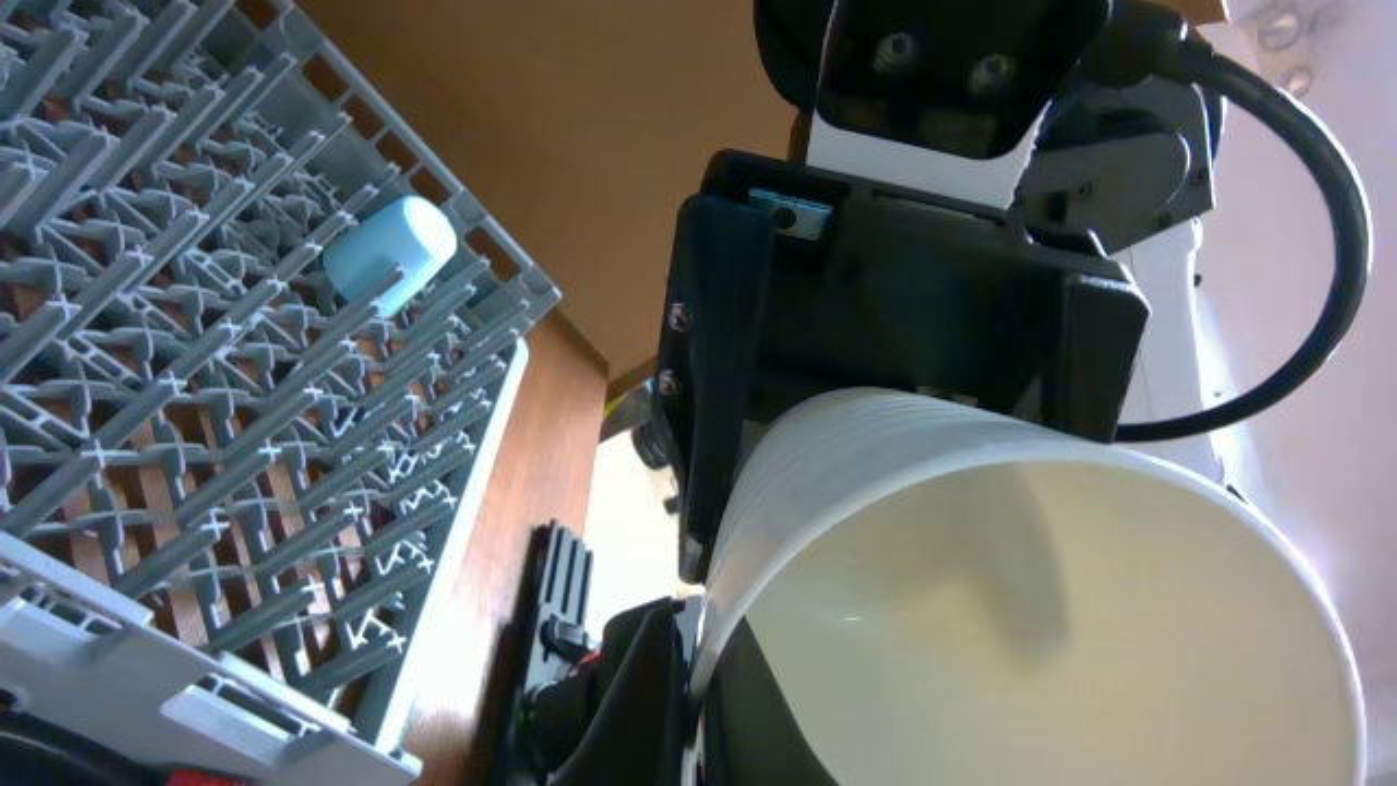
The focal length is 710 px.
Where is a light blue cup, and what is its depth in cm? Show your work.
Pixel: (404, 236)
Endpoints: (346, 297), (435, 208)
Span in the image = √((435 − 346)² + (297 − 208)²) = 126 px
Physical span ≈ 10.1 cm
Distance from the camera = focal length × physical span ÷ span in the image = 710 × 10.1 ÷ 126 = 56.9 cm
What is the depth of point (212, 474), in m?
0.425
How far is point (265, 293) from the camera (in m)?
0.482
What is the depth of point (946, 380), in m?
0.178
